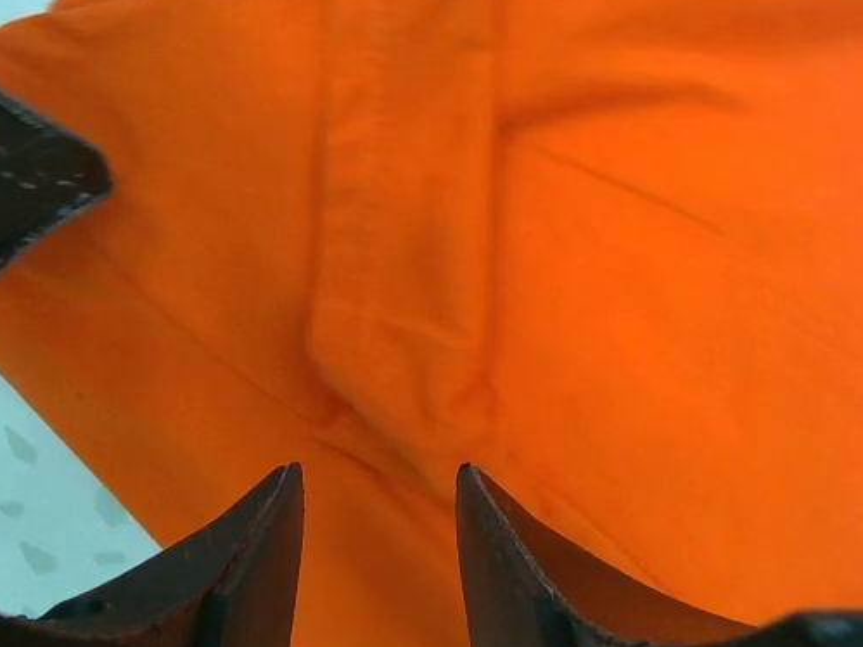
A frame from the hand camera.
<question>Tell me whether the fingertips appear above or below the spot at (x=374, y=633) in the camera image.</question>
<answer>above</answer>
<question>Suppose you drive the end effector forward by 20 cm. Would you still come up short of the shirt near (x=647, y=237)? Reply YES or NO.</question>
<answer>NO</answer>
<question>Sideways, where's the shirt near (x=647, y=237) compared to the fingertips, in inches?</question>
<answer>3.3 right</answer>
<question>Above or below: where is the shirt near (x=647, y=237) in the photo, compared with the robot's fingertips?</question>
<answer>above</answer>
